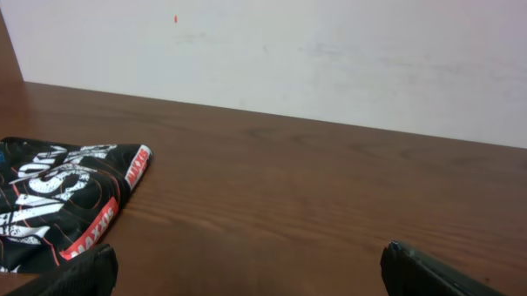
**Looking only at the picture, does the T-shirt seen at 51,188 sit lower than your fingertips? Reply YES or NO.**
NO

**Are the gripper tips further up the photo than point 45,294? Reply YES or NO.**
YES

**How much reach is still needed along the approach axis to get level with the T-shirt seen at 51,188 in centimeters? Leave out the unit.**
16.5

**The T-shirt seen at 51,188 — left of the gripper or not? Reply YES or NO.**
YES

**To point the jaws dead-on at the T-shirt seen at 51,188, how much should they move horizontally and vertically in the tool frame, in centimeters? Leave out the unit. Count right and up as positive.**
-19.7, -7.8

